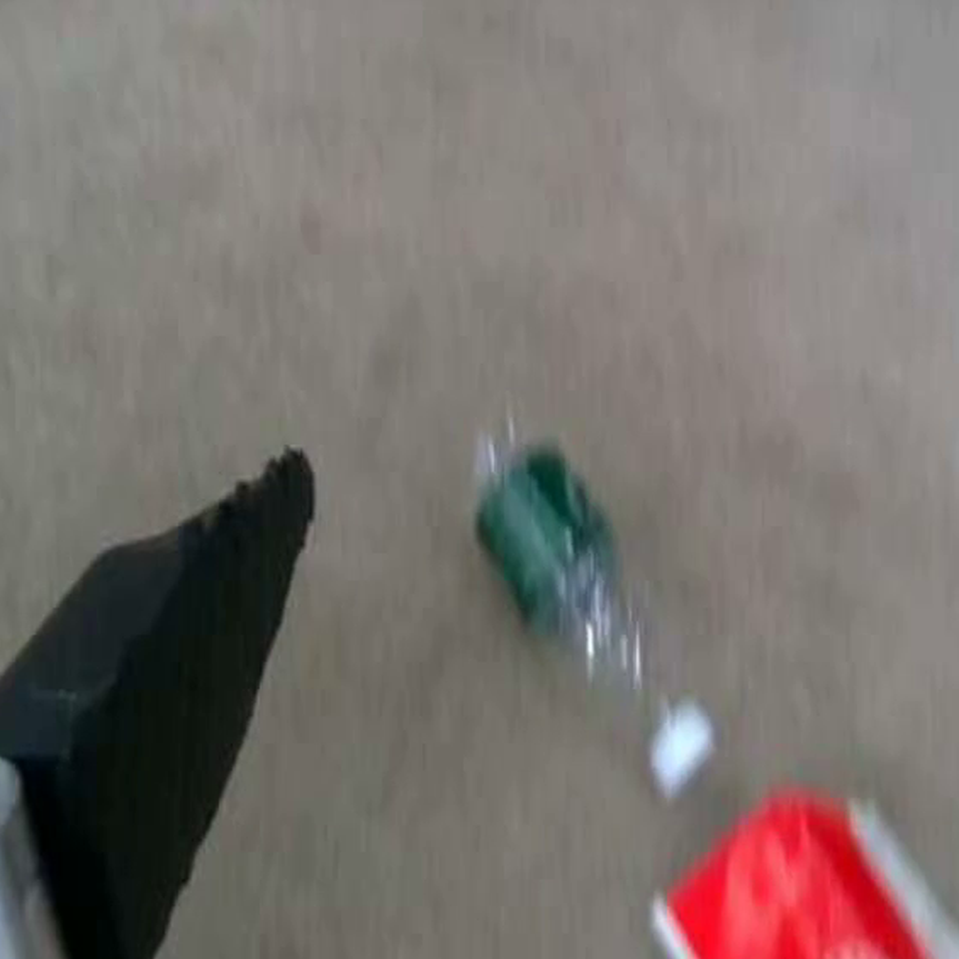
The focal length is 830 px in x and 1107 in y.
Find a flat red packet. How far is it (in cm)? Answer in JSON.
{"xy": [815, 936], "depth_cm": 36.4}
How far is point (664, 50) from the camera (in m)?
0.79
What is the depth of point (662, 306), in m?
0.61
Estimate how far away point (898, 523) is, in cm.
53.2
